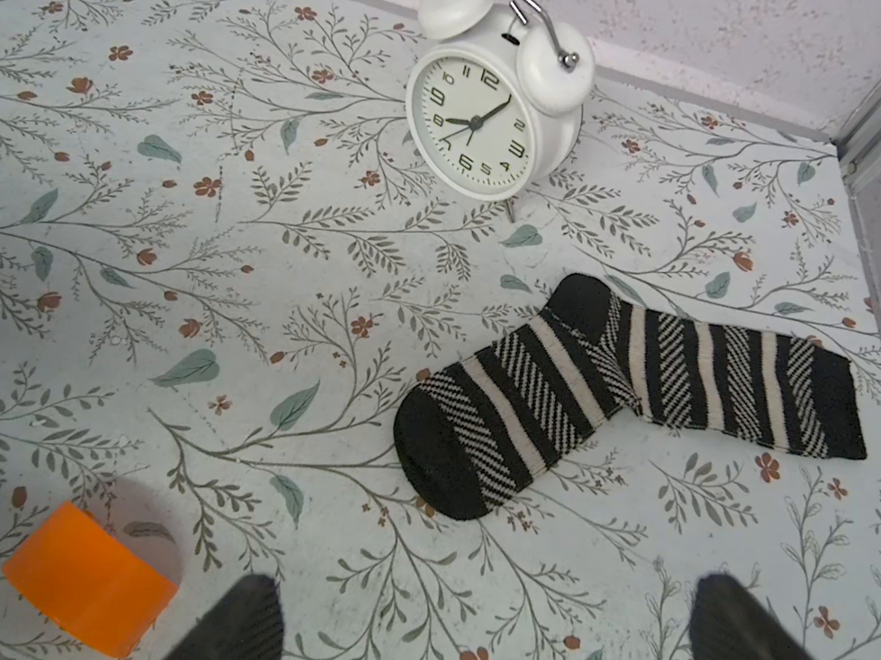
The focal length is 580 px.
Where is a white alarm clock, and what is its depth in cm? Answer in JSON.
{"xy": [501, 84], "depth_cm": 35.4}
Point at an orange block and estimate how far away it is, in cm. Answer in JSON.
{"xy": [73, 569], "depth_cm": 23.6}
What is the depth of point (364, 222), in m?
0.400
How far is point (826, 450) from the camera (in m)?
0.368
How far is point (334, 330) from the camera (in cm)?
35.4
